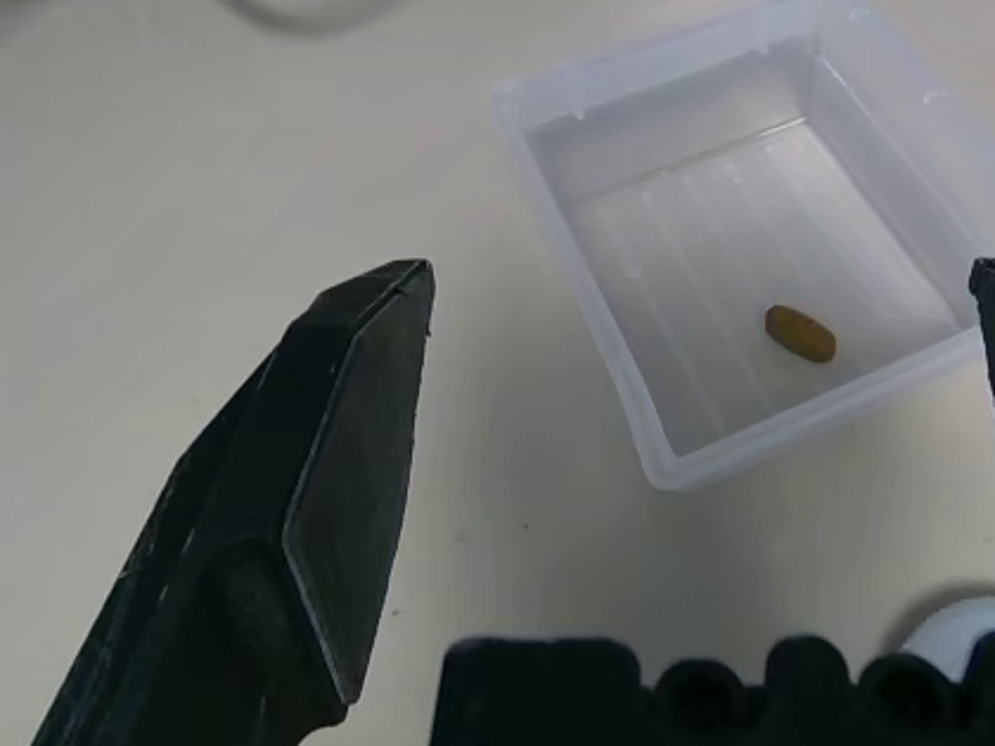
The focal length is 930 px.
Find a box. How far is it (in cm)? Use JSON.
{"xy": [773, 228], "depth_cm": 25.2}
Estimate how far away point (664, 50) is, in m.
0.26
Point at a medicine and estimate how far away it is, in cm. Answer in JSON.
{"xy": [801, 335], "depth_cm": 22.4}
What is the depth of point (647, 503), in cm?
20.9
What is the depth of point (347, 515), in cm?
9.1
